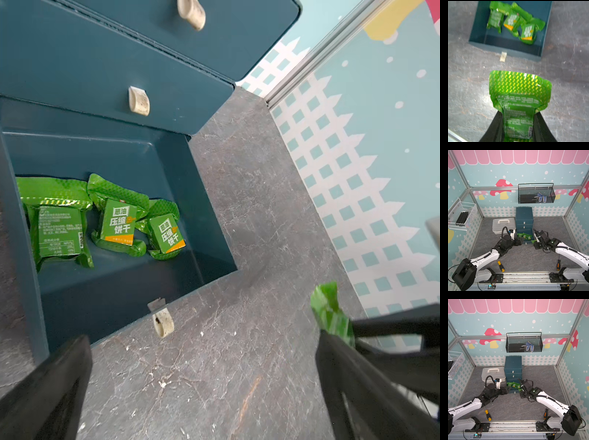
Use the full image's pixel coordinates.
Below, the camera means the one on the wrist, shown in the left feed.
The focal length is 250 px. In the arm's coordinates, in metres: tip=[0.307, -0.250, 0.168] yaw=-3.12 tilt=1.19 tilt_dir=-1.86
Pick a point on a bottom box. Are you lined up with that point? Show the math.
Bottom box: at (111, 160)
Going straight down, the gripper lands at: (81, 377)
Error right in the picture ≈ -0.024 m (measured parallel to the ground, though from here the point appears right of the landing spot)
Error up in the picture ≈ 0.207 m
Picture right, in the arm's axes = (cos(yaw), sin(yaw)) = (cos(-3.12), sin(-3.12)) = (-1.000, -0.022)
Picture up, in the arm's axes = (-sin(yaw), cos(yaw)) = (0.022, -1.000)
Move = error right × picture right + error up × picture up = -0.024 × (-1.000, -0.022) + 0.207 × (0.022, -1.000) = (0.029, -0.206) m
Goal = tip + move = (0.307, -0.250) + (0.029, -0.206) = (0.336, -0.456) m
Distance to move = √(0.029² + (-0.206)²) = 0.208 m
Lined up (within 0.02 m)? 0.208 ≥ 0.02, so no
